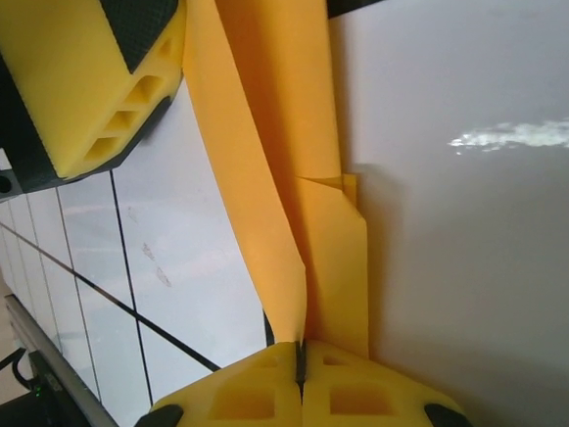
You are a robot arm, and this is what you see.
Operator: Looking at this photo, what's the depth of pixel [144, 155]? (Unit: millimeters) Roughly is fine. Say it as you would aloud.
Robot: One hundred forty-four millimetres
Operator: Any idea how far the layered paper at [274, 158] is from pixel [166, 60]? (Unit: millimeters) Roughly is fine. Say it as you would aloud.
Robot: Forty-one millimetres
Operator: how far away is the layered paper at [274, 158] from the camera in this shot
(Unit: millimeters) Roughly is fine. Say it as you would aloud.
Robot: Eighty-three millimetres
